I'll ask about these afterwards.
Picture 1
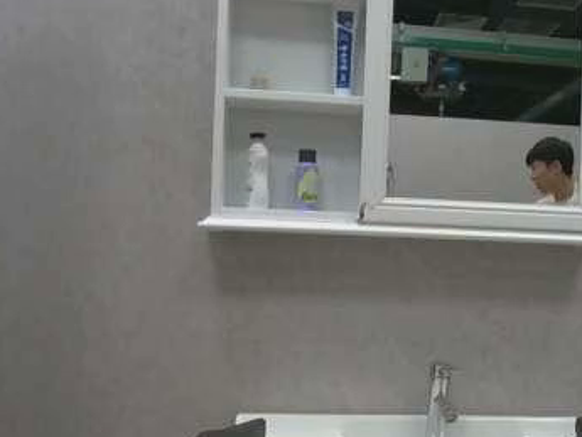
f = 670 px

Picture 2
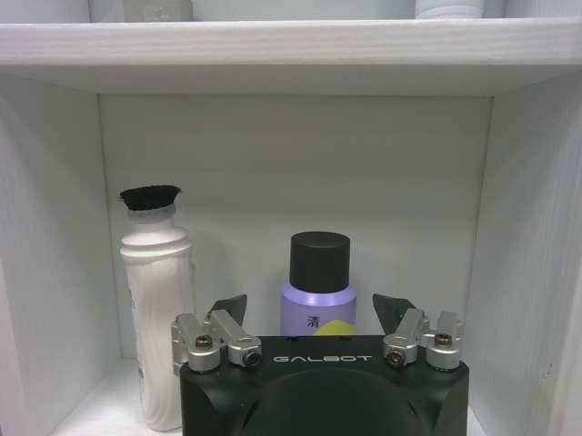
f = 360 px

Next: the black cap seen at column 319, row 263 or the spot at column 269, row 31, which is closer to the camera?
the spot at column 269, row 31
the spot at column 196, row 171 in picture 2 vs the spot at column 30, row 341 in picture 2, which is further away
the spot at column 196, row 171 in picture 2
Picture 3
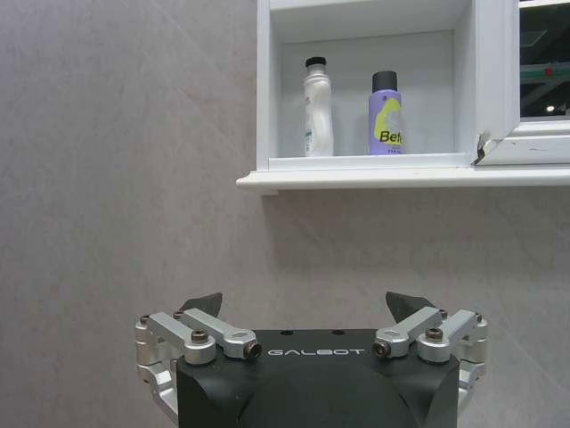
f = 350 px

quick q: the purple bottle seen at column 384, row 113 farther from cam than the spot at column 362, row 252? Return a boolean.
false
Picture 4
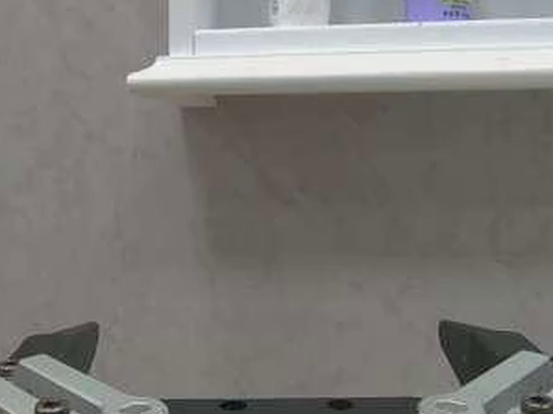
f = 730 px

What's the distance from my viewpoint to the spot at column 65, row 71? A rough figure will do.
2 feet
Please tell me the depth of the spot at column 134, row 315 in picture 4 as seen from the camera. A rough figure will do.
2 feet
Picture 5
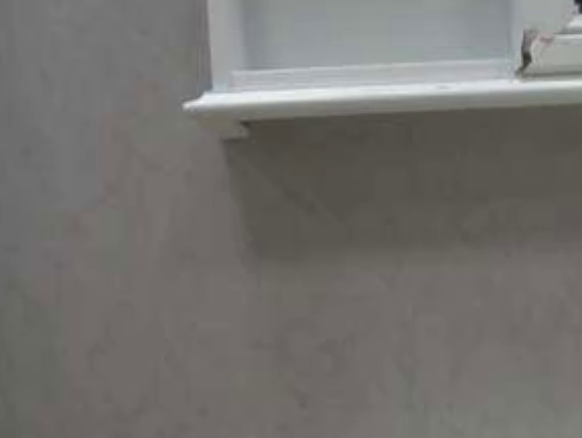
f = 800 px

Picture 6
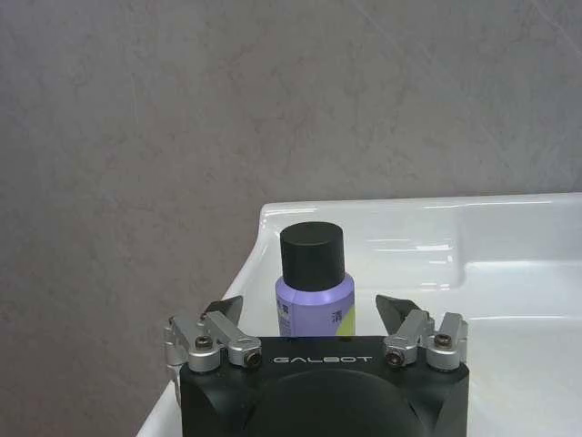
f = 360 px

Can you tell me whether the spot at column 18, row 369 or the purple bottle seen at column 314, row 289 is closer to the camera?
the purple bottle seen at column 314, row 289
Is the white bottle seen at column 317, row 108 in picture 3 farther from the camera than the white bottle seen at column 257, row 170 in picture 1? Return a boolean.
false
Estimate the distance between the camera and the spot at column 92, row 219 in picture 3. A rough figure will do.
2 feet
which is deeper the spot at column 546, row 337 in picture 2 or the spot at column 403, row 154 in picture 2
the spot at column 403, row 154 in picture 2
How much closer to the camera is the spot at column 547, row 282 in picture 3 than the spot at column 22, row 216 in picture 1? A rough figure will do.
3 feet
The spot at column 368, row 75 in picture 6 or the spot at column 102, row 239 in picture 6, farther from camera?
the spot at column 102, row 239 in picture 6
